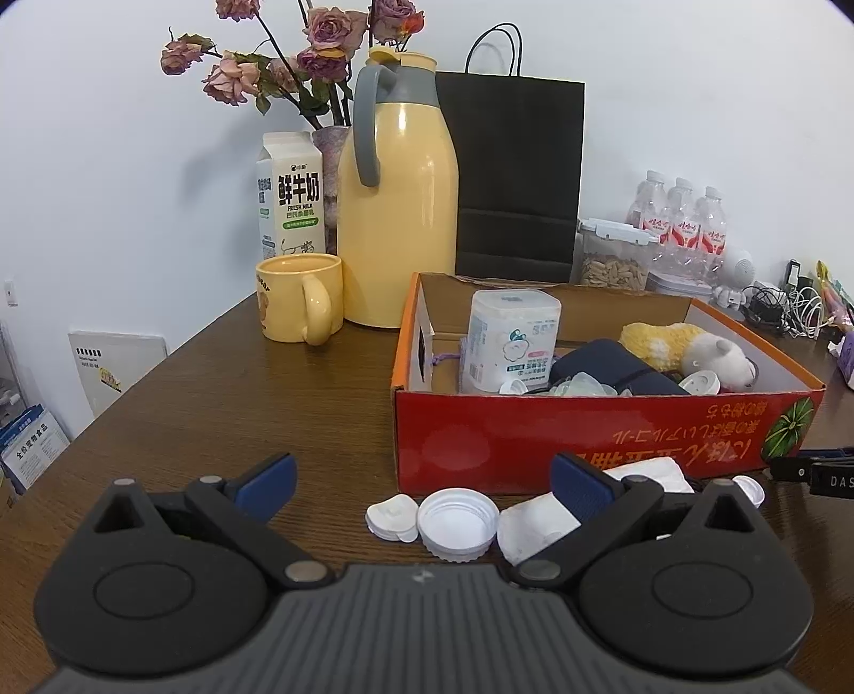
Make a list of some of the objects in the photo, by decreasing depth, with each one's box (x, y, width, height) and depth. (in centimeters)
plastic water bottle: [626, 170, 43, 73], 55.4 cm
plastic water bottle: [696, 187, 31, 69], 53.7 cm
white plastic lid: [649, 270, 63, 28], 51.7 cm
clear plastic container: [579, 220, 80, 71], 50.3 cm
white plastic lid: [596, 220, 57, 26], 48.5 cm
flower vase: [312, 125, 38, 129], 47.3 cm
black paper bag: [436, 35, 148, 247], 47.2 cm
milk carton: [257, 132, 69, 127], 46.1 cm
yellow mug: [256, 253, 87, 92], 37.9 cm
yellow thermos jug: [337, 46, 121, 282], 37.3 cm
yellow white plush toy: [619, 323, 137, 68], 29.5 cm
white plastic lid: [472, 289, 89, 23], 27.8 cm
white plastic lid: [679, 370, 42, 25], 24.6 cm
red cardboard box: [391, 274, 433, 221], 20.2 cm
white plastic lid: [365, 494, 53, 49], 19.2 cm
white plastic lid: [417, 488, 82, 75], 18.1 cm

